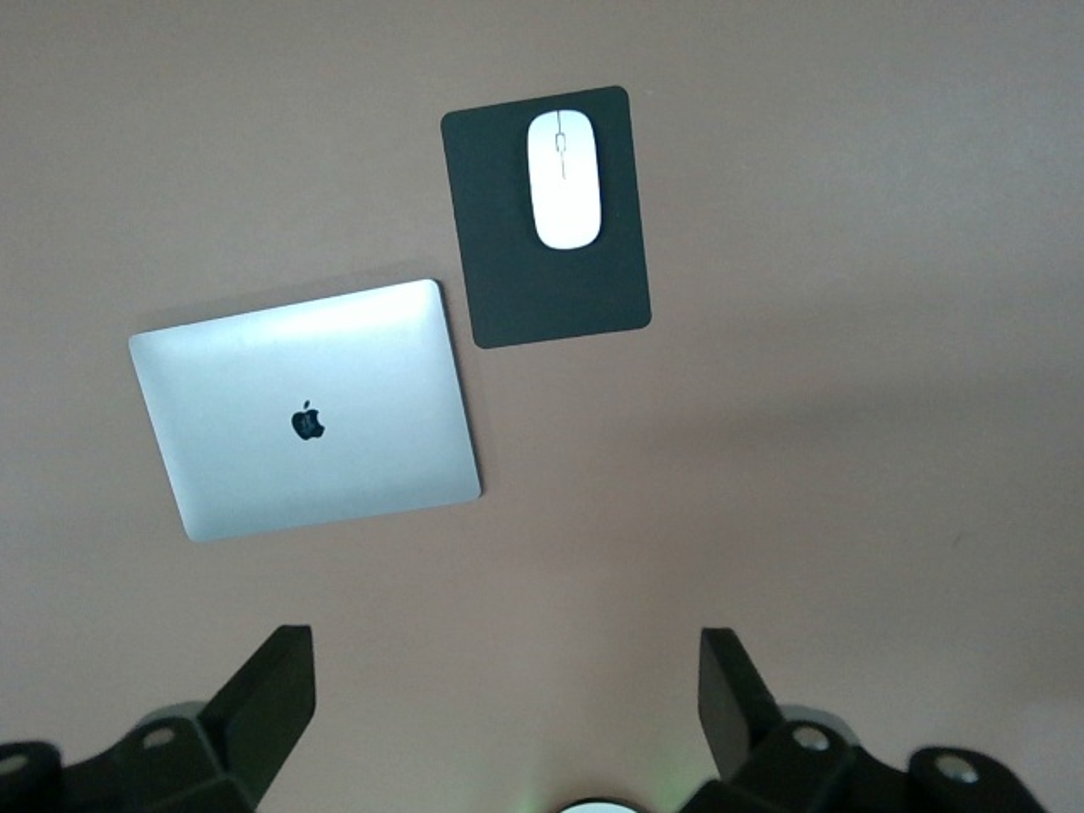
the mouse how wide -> 2.3 inches
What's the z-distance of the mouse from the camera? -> 21.8 inches
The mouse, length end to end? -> 4.5 inches
